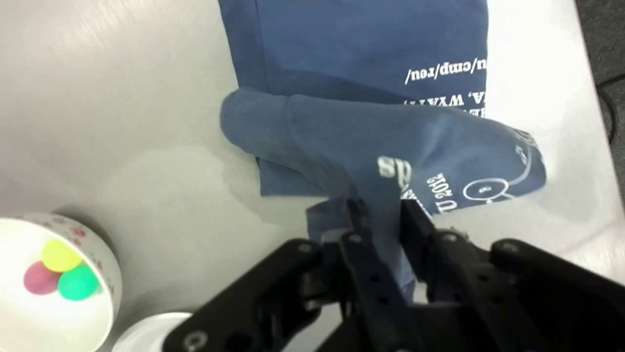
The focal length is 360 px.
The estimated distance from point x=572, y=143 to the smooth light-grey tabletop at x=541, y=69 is 0.083 m.
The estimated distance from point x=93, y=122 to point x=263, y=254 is 0.233 m.
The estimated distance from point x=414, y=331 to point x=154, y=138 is 0.369 m.
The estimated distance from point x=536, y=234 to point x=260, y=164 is 0.311 m.
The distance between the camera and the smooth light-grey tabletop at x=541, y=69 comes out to 0.338 m.
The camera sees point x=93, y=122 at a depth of 0.380 m.
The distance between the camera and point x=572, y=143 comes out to 0.358 m.
